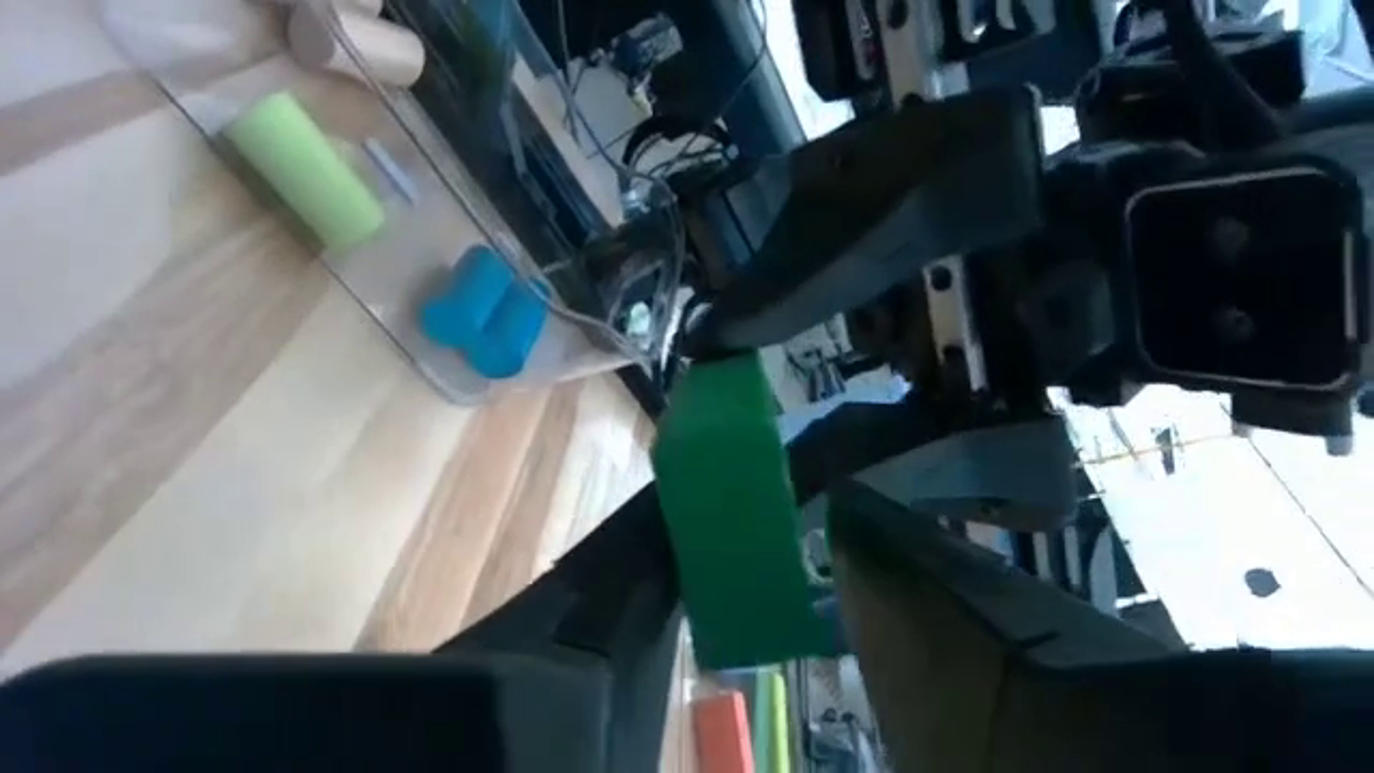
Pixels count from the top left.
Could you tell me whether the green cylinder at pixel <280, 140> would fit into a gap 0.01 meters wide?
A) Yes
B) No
B) No
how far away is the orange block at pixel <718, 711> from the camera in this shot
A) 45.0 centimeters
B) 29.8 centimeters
A) 45.0 centimeters
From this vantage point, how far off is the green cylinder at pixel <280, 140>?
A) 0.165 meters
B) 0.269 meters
B) 0.269 meters
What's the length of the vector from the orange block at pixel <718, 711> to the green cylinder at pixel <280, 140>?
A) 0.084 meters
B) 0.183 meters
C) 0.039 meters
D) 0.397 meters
D) 0.397 meters
